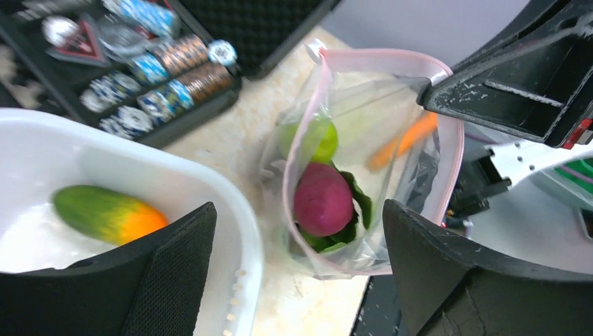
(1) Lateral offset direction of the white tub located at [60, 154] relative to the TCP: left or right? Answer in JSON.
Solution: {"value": "left"}
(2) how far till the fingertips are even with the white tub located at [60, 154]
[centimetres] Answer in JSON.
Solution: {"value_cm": 11.0}
